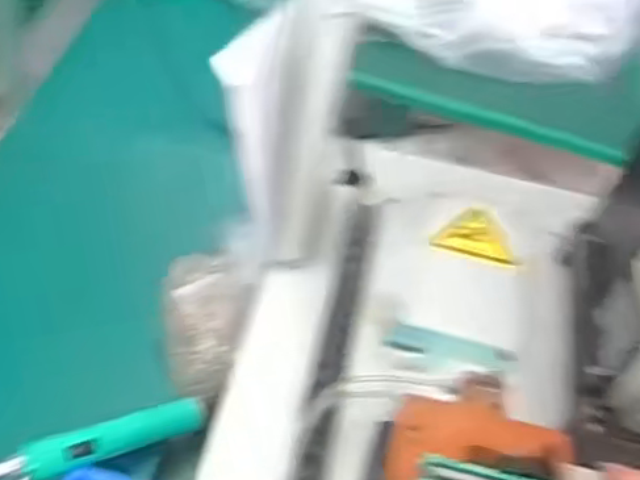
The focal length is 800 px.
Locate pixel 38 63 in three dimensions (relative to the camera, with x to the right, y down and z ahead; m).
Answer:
(-0.367, -0.224, 1.032)

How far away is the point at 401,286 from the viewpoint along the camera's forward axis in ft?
2.21

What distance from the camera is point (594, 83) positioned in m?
1.21

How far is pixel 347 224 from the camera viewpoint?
0.72m

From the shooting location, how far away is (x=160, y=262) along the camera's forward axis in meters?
0.81

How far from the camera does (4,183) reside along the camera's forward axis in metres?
0.82

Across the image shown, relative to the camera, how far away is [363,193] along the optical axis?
773 mm

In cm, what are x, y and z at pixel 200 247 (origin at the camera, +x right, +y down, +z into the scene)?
(-12.3, 1.0, 79.8)

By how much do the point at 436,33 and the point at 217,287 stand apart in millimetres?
684

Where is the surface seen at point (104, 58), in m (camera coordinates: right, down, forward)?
(-0.280, -0.228, 1.032)

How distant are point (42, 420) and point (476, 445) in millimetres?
501

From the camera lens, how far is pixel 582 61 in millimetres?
1200

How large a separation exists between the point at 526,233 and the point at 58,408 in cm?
48.9

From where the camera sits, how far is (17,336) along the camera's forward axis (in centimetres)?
78.3

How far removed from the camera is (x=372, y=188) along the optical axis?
77.4cm
